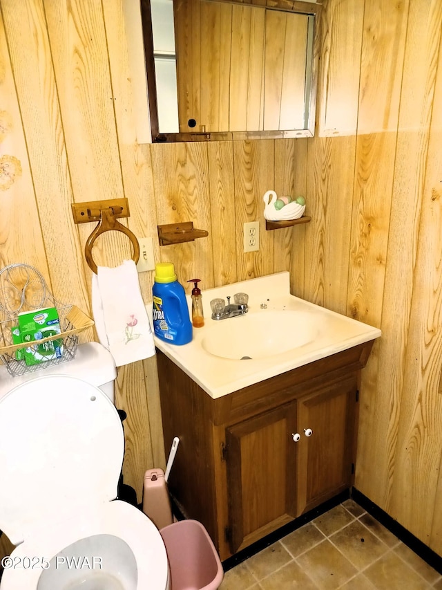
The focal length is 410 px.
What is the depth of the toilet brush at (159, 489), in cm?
144.0
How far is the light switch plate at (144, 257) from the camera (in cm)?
145.7
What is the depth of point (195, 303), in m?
1.51
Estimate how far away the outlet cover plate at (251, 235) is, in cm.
166.1
